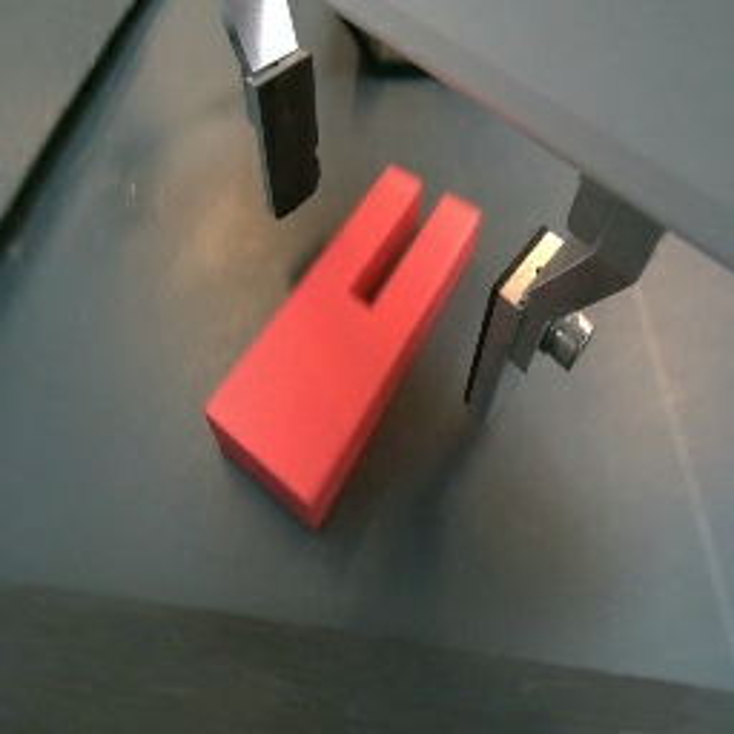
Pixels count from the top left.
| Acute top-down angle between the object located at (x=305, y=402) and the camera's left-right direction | 56° |
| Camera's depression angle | 55° |
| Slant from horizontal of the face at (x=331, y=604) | 0° |
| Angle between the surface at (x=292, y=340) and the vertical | 89° |
